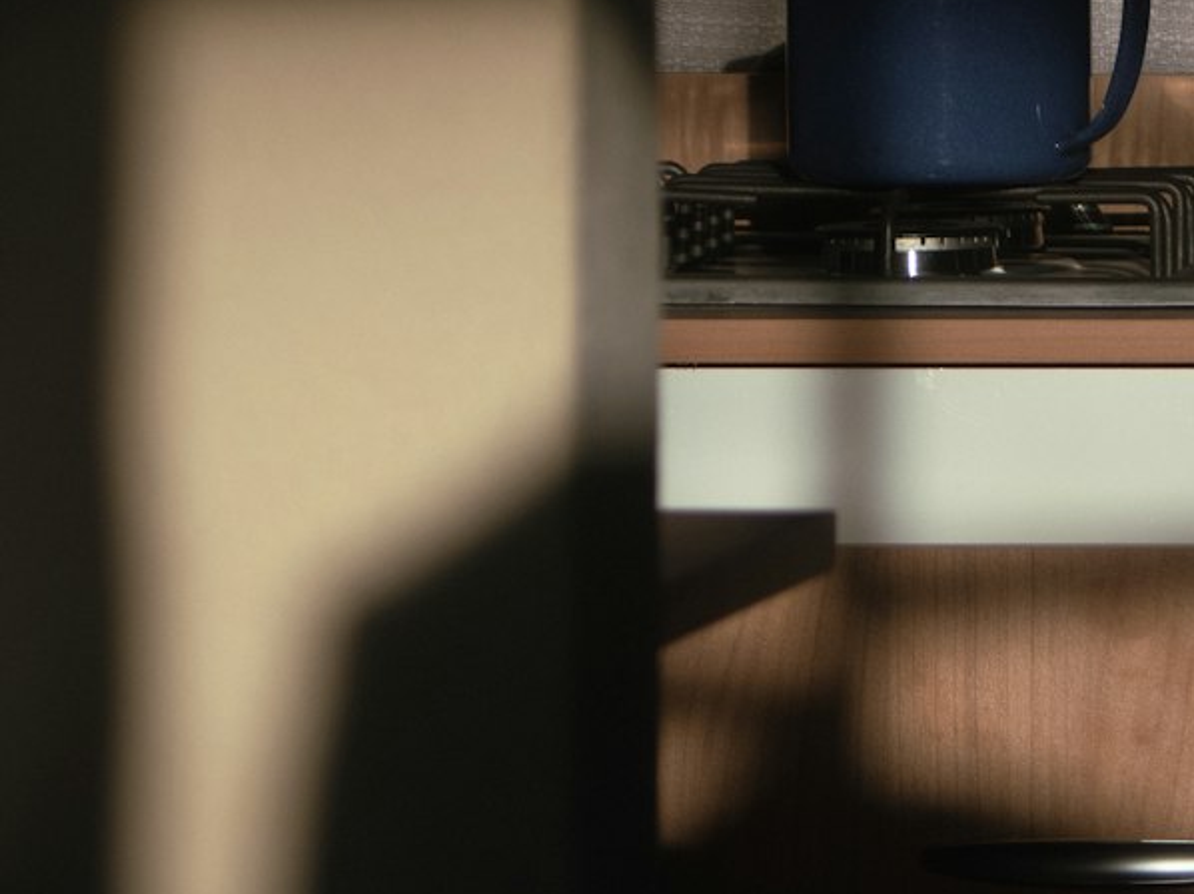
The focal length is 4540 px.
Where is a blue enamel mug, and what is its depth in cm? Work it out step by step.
Location: (947, 36)
Endpoints: (785, 54), (1147, 16)
Size in pixels = √((1147 - 785)² + (54 - 16)²) = 364 px
True size ≈ 13.5 cm
Depth = focal length × true size / size in pixels = 4540 × 13.5 / 364 = 168.4 cm
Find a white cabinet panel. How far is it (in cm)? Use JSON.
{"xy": [1171, 447], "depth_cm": 148.2}
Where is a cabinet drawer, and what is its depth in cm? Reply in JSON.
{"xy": [1183, 743], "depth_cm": 146.6}
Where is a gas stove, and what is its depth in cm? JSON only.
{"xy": [1061, 244], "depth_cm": 166.6}
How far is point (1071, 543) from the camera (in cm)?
147.8
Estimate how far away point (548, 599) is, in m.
1.111
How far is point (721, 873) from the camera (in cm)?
146.8
